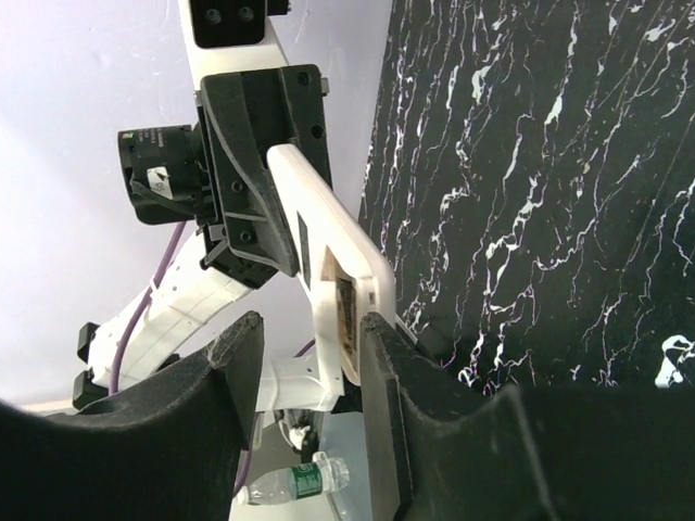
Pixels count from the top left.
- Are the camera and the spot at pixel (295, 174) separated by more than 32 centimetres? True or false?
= False
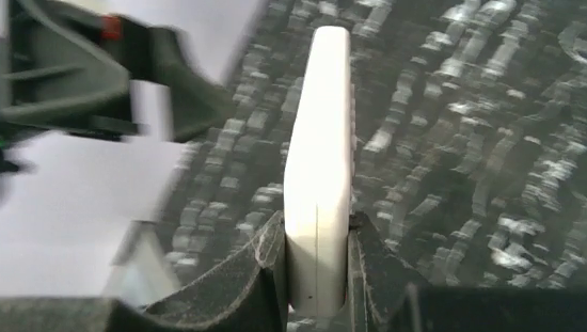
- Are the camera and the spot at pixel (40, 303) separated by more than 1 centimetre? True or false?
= True
